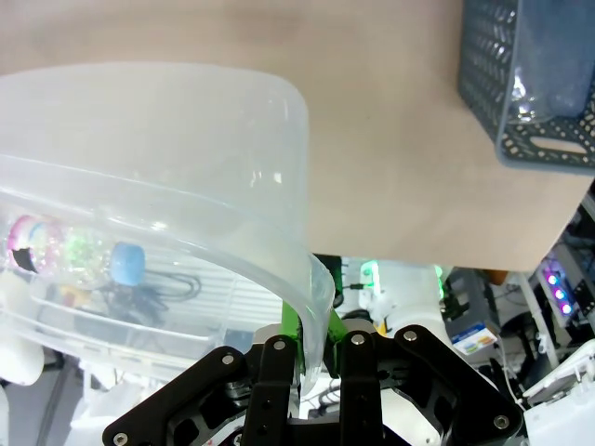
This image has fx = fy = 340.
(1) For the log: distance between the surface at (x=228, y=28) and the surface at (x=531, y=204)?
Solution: 469 millimetres.
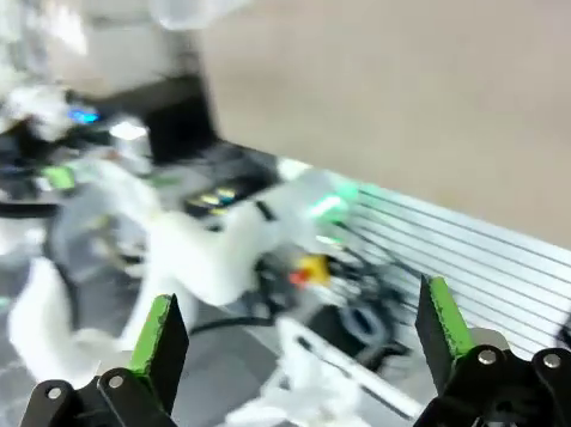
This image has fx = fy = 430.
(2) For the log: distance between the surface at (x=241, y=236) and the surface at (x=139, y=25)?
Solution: 2512 millimetres.
